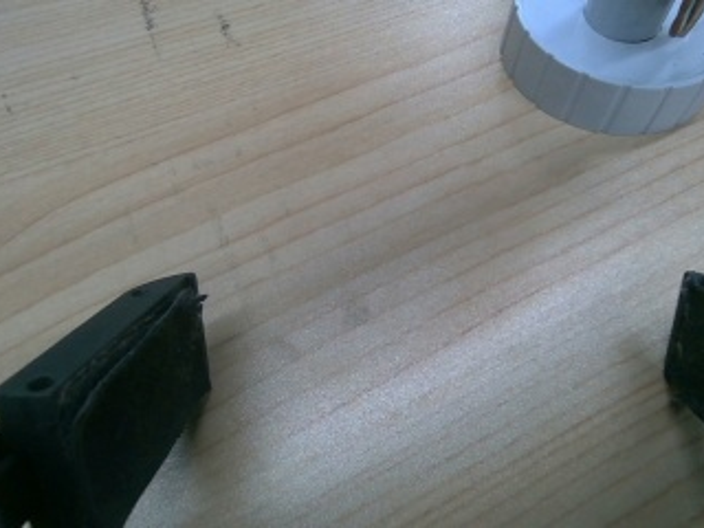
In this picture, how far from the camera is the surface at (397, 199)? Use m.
Approx. 0.113 m.
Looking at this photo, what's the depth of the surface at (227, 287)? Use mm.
Approx. 106 mm.
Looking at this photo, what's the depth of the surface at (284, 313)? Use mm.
Approx. 102 mm.
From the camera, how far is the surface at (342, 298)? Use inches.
Approx. 4.1 in.
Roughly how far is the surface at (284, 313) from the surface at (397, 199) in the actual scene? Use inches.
Approx. 1.5 in.
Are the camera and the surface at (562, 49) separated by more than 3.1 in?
Yes.
